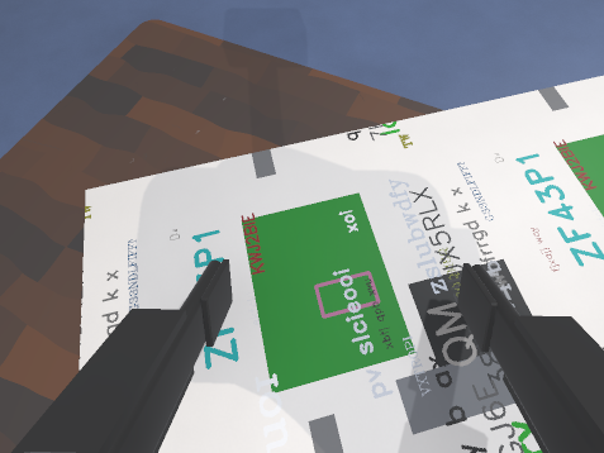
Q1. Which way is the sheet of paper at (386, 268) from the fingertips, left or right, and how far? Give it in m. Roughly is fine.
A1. 0.02 m to the right

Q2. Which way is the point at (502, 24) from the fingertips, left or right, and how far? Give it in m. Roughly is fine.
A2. 0.09 m to the right

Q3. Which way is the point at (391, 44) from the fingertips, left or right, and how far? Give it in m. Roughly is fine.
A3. 0.03 m to the right

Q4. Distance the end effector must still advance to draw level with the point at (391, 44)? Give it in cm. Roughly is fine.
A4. 11 cm

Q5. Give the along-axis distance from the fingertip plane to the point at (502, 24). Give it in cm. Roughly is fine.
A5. 13 cm

